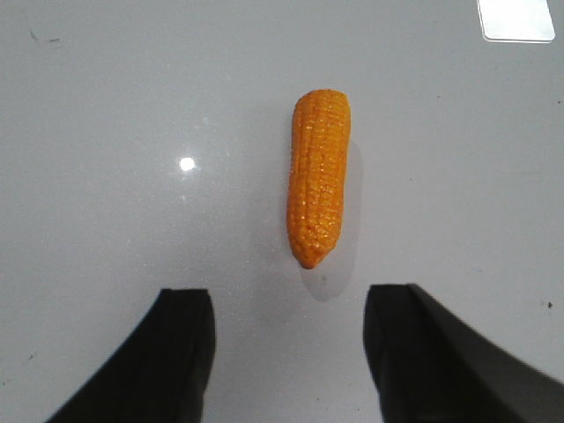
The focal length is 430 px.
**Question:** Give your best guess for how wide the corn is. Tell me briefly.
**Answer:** 3.7 cm

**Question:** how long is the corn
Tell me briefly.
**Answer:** Maybe 13.1 cm.

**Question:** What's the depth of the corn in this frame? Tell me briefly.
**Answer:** Estimated at 31.1 cm.

